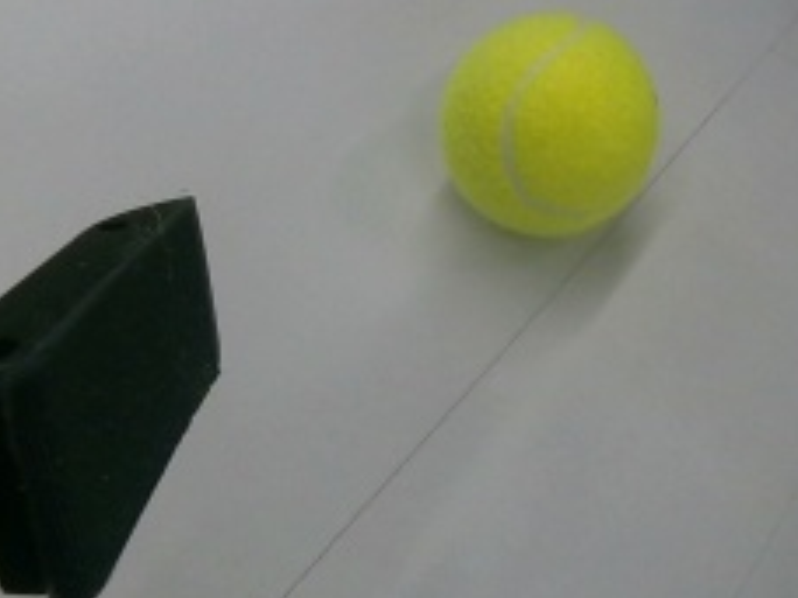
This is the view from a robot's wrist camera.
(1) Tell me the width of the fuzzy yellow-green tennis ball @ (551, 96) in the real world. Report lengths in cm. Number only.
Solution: 6.2
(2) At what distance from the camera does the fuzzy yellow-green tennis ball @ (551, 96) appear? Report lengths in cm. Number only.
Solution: 20.4
